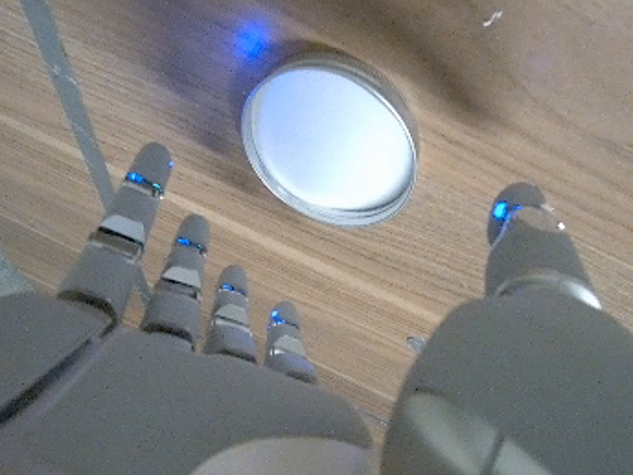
Question: Looking at the picture, what's the actual width of the jar lid? Answer in cm.
Answer: 8.0 cm

Question: Compute the depth of the jar lid in camera coordinates. Answer in cm.
Answer: 18.3 cm

